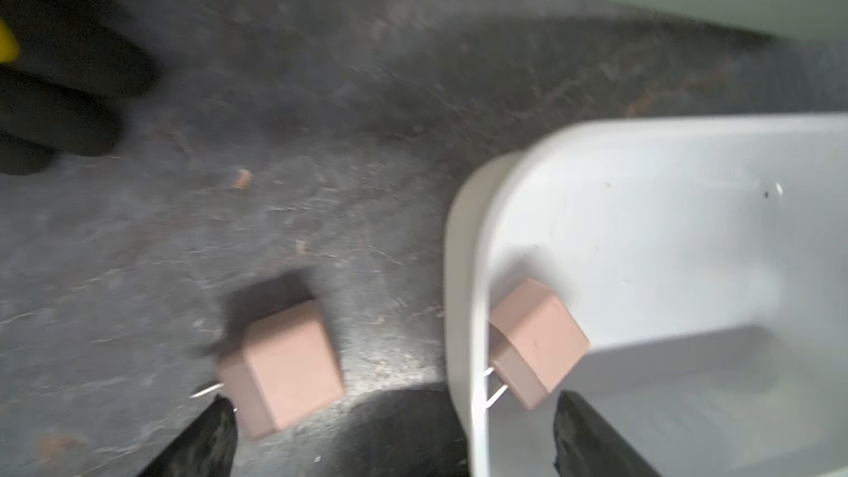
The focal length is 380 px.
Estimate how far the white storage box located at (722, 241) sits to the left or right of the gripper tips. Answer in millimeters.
right: 202 mm
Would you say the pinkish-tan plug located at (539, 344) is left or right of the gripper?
right
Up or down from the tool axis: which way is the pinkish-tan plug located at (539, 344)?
down
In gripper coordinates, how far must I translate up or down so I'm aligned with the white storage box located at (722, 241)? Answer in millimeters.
down: 26 mm
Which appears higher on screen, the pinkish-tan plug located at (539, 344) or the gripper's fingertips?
the pinkish-tan plug located at (539, 344)
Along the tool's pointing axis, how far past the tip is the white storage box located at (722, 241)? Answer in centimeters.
13.3 cm
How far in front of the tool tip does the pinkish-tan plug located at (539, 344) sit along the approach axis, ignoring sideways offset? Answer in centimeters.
7.2 cm
